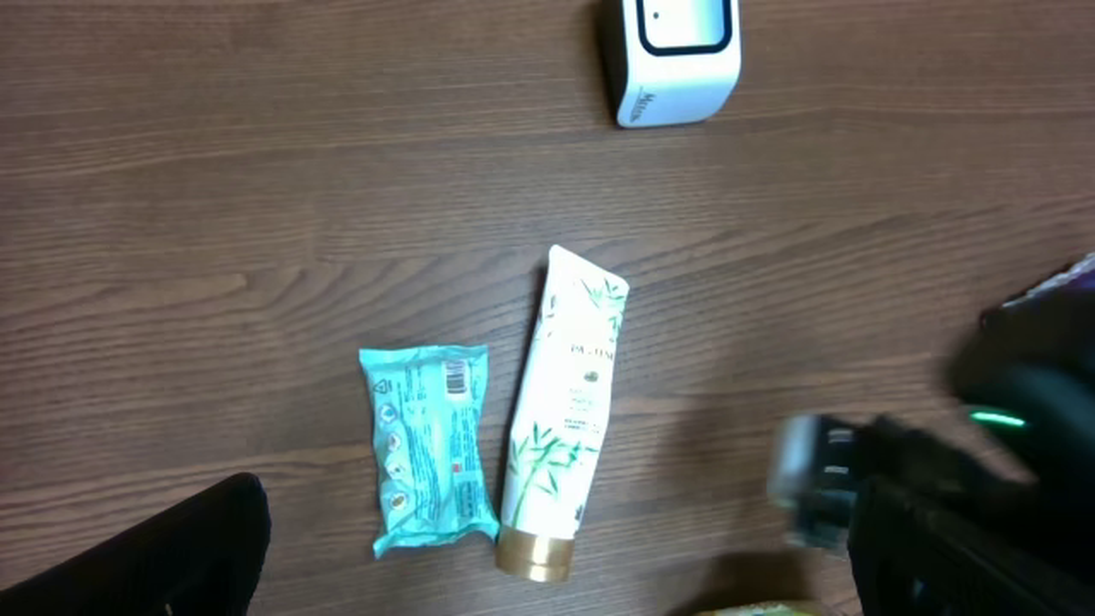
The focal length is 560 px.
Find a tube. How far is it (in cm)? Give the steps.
Pixel: (560, 416)
Edge pixels: (525, 576), (594, 266)
Apparent size = sqrt((594 - 525)^2 + (576 - 266)^2) = 318 px
Actual size: about 20.3 cm
Depth = focal length * actual size / apparent size = 560 * 20.3 / 318 = 35.7 cm
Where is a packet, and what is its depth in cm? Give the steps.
Pixel: (428, 379)
Edge pixels: (422, 347), (436, 545)
Apparent size = sqrt((436 - 422)^2 + (545 - 347)^2) = 198 px
Actual size: about 12.7 cm
Depth = focal length * actual size / apparent size = 560 * 12.7 / 198 = 35.9 cm
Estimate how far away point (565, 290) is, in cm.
37.6
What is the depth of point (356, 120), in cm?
41.0
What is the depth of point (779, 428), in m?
0.424
